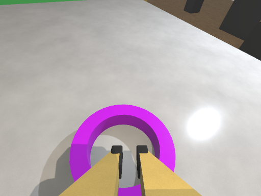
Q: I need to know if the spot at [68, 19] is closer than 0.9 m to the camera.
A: Yep.
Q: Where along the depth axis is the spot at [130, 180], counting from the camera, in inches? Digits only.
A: 5.6
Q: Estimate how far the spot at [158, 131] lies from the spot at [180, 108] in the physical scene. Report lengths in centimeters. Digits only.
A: 7.6
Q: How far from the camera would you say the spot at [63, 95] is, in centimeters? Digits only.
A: 21.0
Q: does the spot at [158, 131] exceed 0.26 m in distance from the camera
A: Nope.
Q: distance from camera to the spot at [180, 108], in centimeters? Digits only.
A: 21.2
